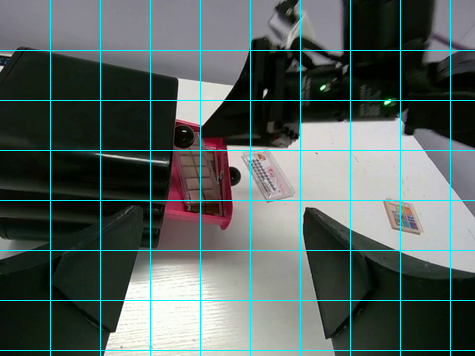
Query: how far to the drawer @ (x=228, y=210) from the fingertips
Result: Approximately 0.248 m.
